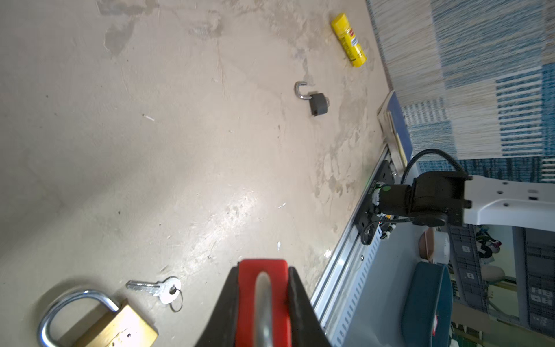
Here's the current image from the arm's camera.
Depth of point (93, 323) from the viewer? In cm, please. about 14.5 cm
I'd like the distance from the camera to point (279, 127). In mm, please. about 270 mm
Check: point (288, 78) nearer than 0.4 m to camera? yes
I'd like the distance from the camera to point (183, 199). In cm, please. about 18.8 cm
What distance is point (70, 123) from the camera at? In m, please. about 0.141 m
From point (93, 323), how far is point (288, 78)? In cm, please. about 31.4 cm
